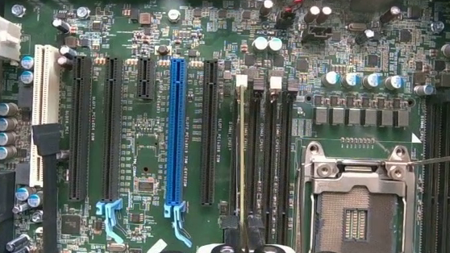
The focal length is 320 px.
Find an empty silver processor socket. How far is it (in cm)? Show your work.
Pixel: (356, 213)
Edge pixels: (311, 207), (414, 212)
Apparent size = √((414 − 311)² + (212 − 207)²) = 103 px
Physical size ≈ 6.8 cm
Depth = focal length × physical size ÷ apparent size = 320 × 6.8 ÷ 103 = 21.1 cm
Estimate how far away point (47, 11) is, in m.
0.204
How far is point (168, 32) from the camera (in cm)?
20.5
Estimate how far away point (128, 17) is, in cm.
20.5
